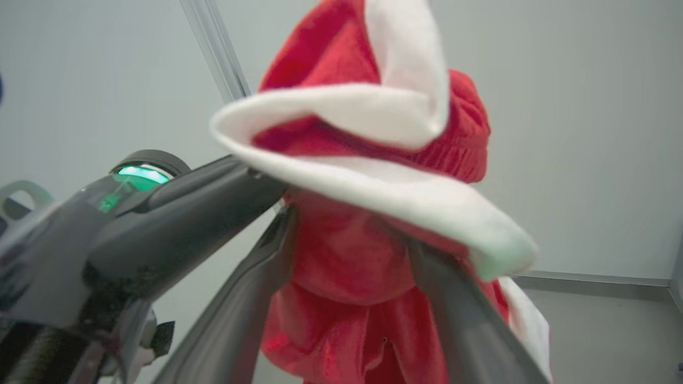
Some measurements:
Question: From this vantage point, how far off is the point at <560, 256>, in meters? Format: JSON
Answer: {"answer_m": 0.54}

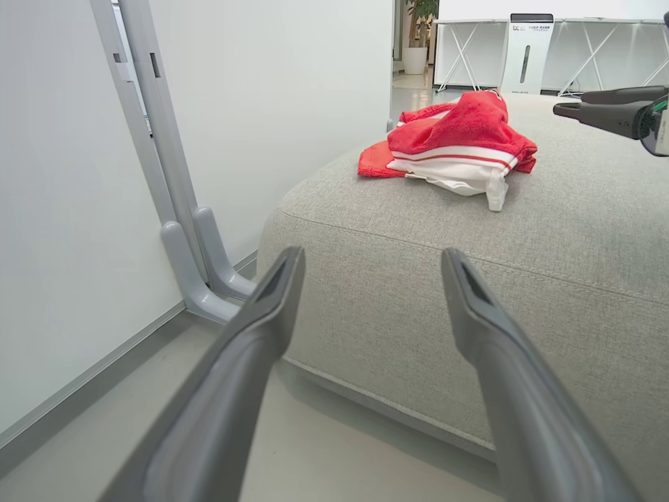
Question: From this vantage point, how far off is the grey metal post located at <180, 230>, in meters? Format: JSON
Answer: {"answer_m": 0.61}

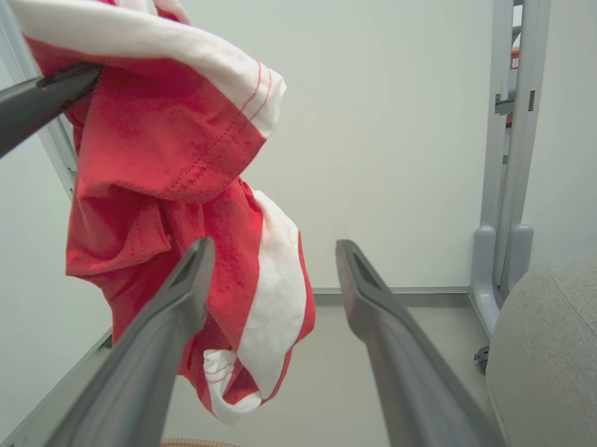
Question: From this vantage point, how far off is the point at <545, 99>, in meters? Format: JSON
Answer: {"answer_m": 0.55}

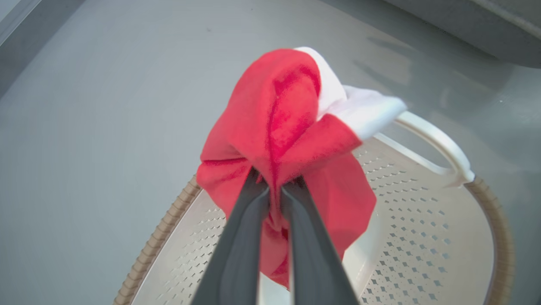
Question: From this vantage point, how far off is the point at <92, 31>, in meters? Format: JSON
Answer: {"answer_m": 0.37}

